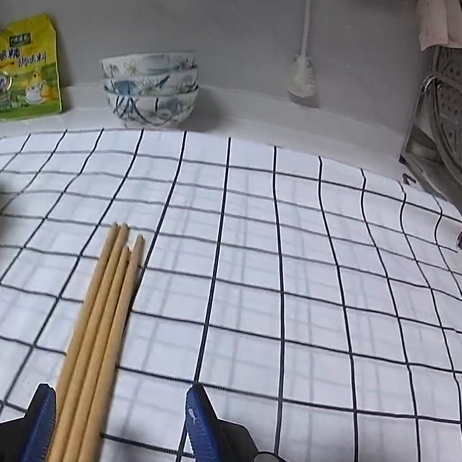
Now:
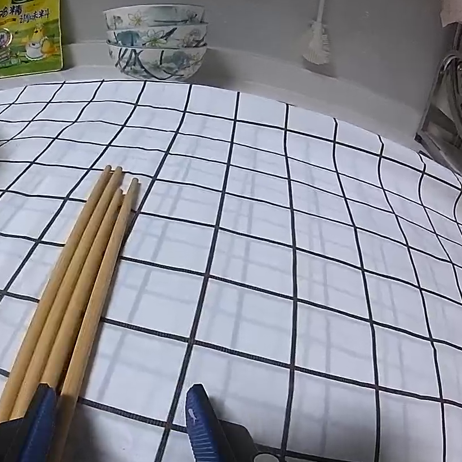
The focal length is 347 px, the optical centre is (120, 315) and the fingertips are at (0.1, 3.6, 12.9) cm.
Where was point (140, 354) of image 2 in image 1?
[154, 397]
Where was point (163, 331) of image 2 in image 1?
[172, 375]
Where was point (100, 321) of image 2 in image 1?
[116, 367]
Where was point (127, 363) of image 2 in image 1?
[143, 405]
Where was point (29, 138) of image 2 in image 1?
[39, 192]
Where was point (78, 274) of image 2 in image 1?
[97, 327]
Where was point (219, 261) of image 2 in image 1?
[217, 309]
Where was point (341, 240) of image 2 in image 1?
[324, 280]
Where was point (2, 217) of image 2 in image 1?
[23, 274]
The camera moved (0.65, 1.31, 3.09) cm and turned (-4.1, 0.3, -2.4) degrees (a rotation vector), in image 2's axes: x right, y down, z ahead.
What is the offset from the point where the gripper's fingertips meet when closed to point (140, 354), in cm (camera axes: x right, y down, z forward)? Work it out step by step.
In image 1: (154, 397)
Lens distortion: too large to triangulate
Estimated depth ≈ 14.7 cm
Right of the camera = (x - centre x) × depth / focal length = (140 - 120) × 14.7 / 347 = 0.8 cm
Down from the camera = (y - centre y) × depth / focal length = (354 - 315) × 14.7 / 347 = 1.7 cm
From the fingertips = (right, down, depth) - fingertips = (0.8, 1.7, 14.7) - (0.1, 3.6, 12.9) = (0.7, -1.9, 1.8) cm
Between the fingers? no
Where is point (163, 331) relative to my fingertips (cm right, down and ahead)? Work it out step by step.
In image 1: (172, 375)
Lens distortion: small
Without the rotation = (172, 375) rotated by (4.1, -0.3, 2.4) degrees = (168, 352)
Parallax in y = 352 - 331 = 21 px
Pixels from centre = 352 - 315 = 37 px
Depth = (focal length × move down - pixels from centre × move ahead) / parallax = (347 × 1.31 - 37 × 3.09) / 21 = (454.57 - 114.33) / 21 = 340.24 / 21 = 16.2 cm
Right of the camera = (x - centre x) × depth / focal length = (163 - 120) × 16.2 / 347 = 2.0 cm
Down from the camera = (y - centre y) × depth / focal length = (331 - 315) × 16.2 / 347 = 0.7 cm
From the fingertips = (right, down, depth) - fingertips = (2.0, 0.7, 16.2) - (0.1, 3.6, 12.9) = (1.9, -2.9, 3.3) cm
Between the fingers? no
